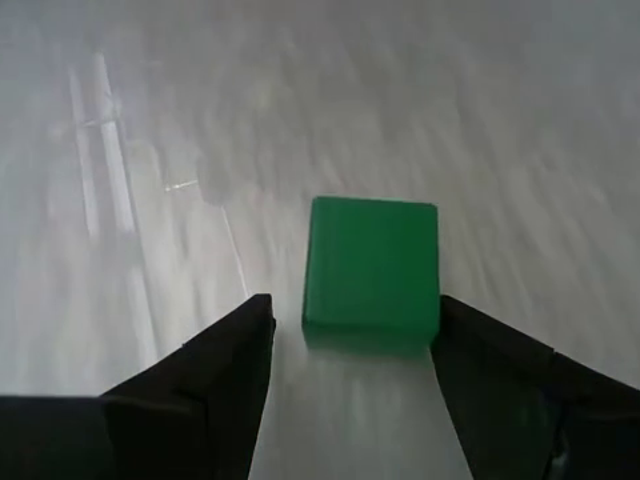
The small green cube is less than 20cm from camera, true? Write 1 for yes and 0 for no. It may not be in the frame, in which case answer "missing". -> 1
